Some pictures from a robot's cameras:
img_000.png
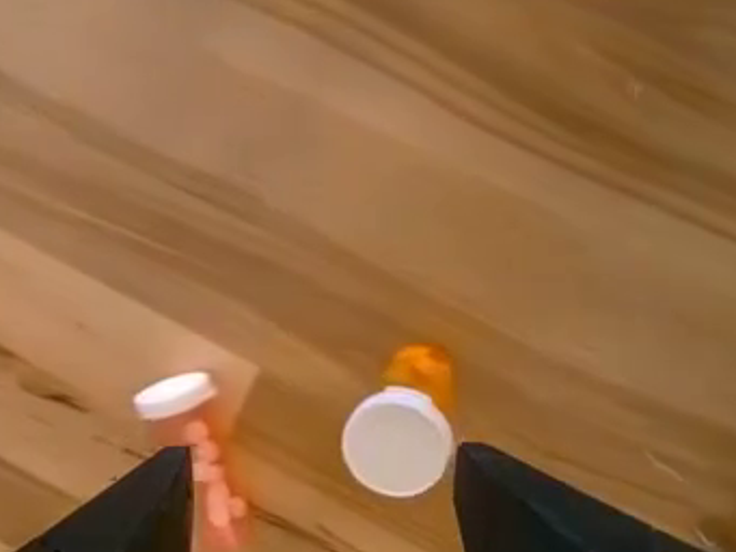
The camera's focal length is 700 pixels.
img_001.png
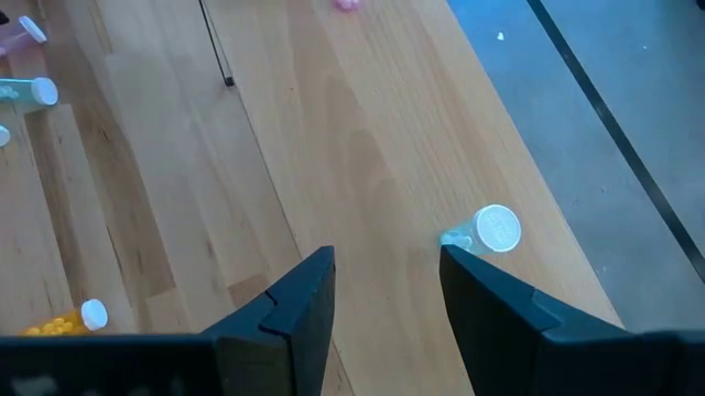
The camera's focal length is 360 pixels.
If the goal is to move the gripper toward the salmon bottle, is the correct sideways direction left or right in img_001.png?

Left

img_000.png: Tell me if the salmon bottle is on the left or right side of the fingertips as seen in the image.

Left

